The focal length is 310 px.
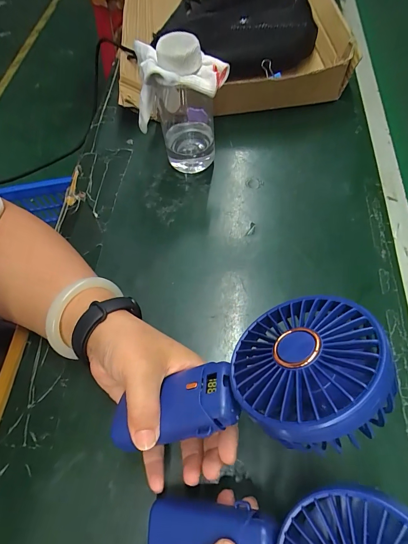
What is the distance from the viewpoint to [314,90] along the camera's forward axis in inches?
17.12

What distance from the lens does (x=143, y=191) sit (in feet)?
1.33

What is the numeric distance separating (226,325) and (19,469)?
0.742 ft

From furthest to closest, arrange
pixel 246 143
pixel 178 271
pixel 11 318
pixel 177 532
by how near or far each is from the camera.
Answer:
1. pixel 246 143
2. pixel 178 271
3. pixel 11 318
4. pixel 177 532

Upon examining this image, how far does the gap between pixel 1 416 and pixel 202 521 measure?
21.1cm

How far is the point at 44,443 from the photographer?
0.28 metres

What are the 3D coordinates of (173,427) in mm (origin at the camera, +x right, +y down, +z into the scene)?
(-20, 100, 199)

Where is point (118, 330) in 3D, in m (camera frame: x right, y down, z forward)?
(-0.065, 0.045, 0.235)

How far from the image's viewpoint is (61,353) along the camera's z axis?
0.27 metres

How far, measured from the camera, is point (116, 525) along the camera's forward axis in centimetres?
25.0

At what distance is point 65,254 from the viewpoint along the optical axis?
0.30 m

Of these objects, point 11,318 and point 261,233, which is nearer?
point 11,318

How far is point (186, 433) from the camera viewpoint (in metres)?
0.20

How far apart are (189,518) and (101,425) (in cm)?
11.4

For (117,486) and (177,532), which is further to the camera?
(117,486)

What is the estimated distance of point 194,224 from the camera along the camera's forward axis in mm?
384

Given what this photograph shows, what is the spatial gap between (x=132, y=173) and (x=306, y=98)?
27.6 centimetres

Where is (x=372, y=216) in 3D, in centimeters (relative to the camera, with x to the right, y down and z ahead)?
(20.3, -6.7, 37.1)

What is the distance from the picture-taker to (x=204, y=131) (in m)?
0.40

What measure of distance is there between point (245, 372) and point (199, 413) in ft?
0.13

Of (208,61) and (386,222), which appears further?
(386,222)

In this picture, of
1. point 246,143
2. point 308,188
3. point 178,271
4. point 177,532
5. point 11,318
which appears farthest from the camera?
point 246,143

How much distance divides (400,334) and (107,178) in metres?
0.39
